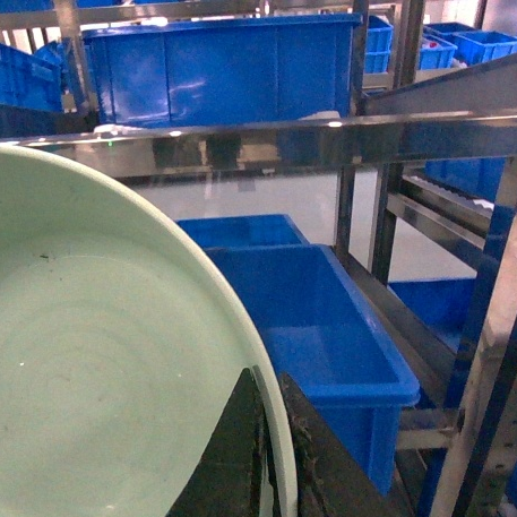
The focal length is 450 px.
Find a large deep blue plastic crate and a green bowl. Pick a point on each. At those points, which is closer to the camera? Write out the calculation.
Large deep blue plastic crate: pixel (268, 68), depth: about 81.2 cm
Green bowl: pixel (52, 347), depth: about 11.9 cm
Compare the depths: 11.9 < 81.2
Closer to the camera: green bowl
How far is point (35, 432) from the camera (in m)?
0.120
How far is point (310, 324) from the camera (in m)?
0.902
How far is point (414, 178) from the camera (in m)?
1.120
